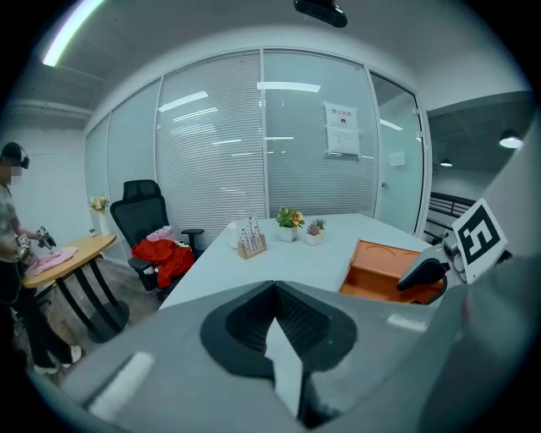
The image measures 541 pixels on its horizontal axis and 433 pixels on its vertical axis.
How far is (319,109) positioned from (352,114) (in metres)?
0.314

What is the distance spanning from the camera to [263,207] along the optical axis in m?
1.061

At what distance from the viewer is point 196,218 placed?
1079 millimetres

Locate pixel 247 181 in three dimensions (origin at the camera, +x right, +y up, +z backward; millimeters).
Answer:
(-208, 302, -1000)

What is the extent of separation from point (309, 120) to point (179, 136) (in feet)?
3.713

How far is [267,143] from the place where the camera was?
92.6cm

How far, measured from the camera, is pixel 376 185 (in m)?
1.023

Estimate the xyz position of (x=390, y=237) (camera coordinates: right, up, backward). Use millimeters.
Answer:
(555, -87, -474)

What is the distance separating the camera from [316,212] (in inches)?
42.84

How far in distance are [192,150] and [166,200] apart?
0.541 metres

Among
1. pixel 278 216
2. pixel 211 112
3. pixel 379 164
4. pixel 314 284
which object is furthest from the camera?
pixel 379 164

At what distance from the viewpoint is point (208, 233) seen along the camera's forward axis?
112.0 cm

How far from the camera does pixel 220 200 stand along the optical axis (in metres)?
1.038

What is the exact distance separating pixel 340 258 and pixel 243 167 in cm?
91.7

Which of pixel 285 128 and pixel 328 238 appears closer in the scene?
pixel 328 238

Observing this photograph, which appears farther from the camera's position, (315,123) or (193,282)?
(315,123)

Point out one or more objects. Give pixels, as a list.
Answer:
- person (11, 246)

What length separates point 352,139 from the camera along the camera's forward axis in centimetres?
90.3
